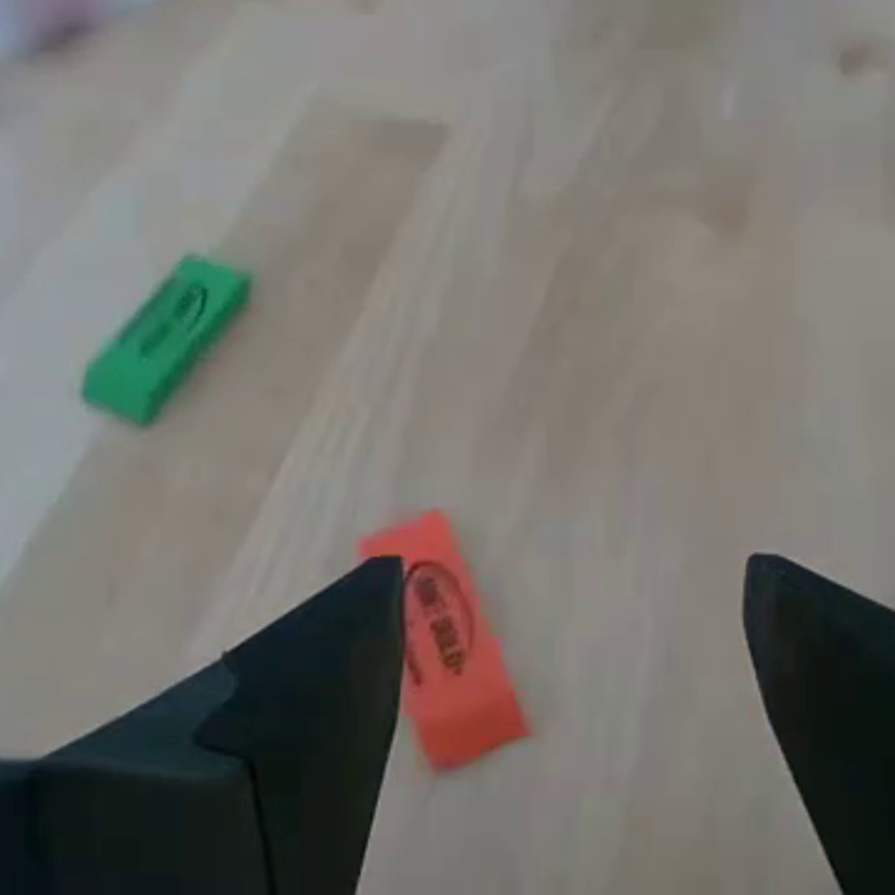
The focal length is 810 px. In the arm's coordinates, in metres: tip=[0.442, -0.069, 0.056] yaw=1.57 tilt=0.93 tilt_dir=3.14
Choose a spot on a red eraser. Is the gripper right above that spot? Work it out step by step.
Red eraser: pixel (438, 670)
Spot straight below the gripper: (557, 713)
Offset right in the image: about -0.023 m
Offset up in the image: about 0.006 m
Image right, in the arm's axes = (cos(yaw), sin(yaw)) = (cos(1.57), sin(1.57)) = (0.001, 1.000)
Image up, in the arm's axes = (-sin(yaw), cos(yaw)) = (-1.000, 0.001)
Move = offset right * image right + offset up * image up = -0.023 * (0.001, 1.000) + 0.006 * (-1.000, 0.001) = (-0.006, -0.023) m
Target = tip + move = (0.442, -0.069) + (-0.006, -0.023) = (0.436, -0.092) m
Distance to move = sqrt((-0.006)^2 + (-0.023)^2) = 0.024 m
Lined up (within 0.02 m)? 0.024 >= 0.02, so no
